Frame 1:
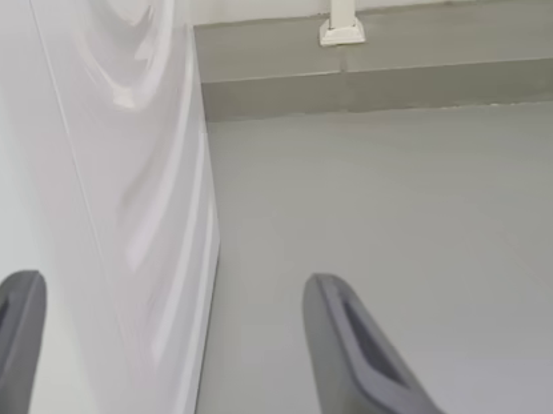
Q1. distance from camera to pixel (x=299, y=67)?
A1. Roughly 112.0 cm.

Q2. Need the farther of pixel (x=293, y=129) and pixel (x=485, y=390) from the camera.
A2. Pixel (x=293, y=129).

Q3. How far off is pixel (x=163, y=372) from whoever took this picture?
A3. Roughly 49.3 cm.

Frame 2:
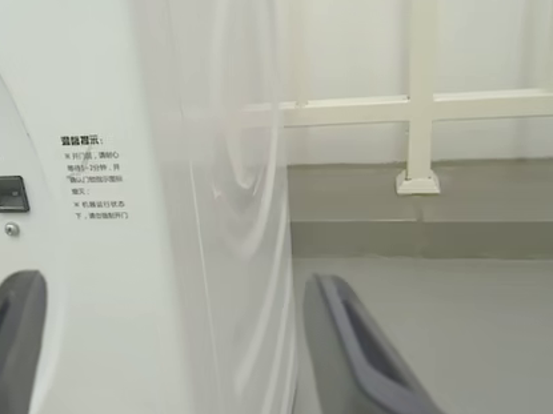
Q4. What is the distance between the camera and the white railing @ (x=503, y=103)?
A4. Roughly 123.9 cm.

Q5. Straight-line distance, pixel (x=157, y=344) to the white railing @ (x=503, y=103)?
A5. Roughly 102.5 cm.

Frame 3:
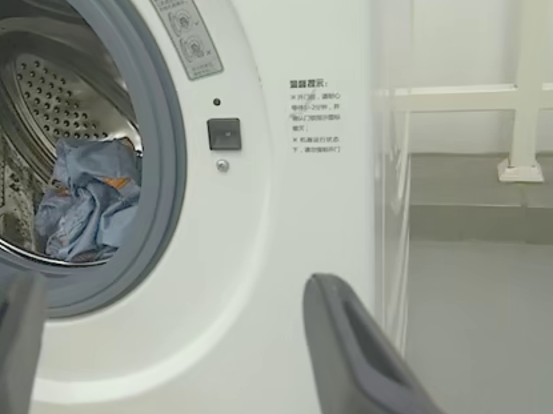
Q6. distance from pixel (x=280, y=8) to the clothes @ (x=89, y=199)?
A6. Roughly 30.2 cm.

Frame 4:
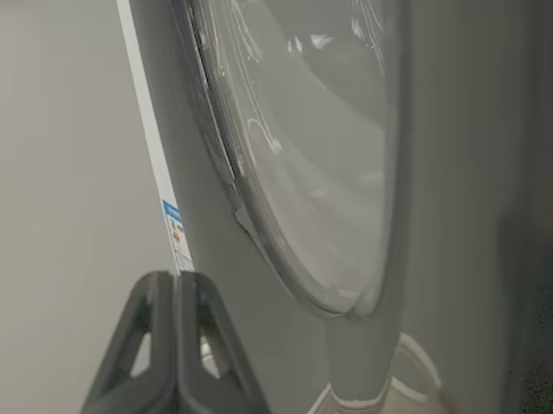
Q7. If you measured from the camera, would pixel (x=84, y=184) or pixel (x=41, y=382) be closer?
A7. Pixel (x=41, y=382).

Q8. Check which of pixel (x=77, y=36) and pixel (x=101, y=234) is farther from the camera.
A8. Pixel (x=77, y=36).

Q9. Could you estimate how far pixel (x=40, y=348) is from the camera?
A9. Roughly 73.3 cm.

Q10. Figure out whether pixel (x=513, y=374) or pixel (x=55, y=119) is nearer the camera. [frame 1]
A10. Pixel (x=55, y=119).

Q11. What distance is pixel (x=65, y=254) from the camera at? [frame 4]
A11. Roughly 87.2 cm.

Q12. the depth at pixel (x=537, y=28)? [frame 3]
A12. Roughly 127.4 cm.

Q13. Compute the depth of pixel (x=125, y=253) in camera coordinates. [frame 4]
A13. Roughly 86.1 cm.

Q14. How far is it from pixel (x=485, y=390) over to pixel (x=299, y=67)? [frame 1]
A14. Roughly 63.8 cm.

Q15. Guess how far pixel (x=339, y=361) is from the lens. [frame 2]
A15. Roughly 9.3 cm.

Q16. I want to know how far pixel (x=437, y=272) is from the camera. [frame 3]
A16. Roughly 117.9 cm.

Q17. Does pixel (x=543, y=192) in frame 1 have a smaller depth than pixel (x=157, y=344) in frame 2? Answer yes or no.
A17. No.

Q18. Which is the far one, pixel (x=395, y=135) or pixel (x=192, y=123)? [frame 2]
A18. Pixel (x=395, y=135).

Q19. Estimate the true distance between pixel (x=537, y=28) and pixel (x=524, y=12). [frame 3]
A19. Roughly 3.7 cm.

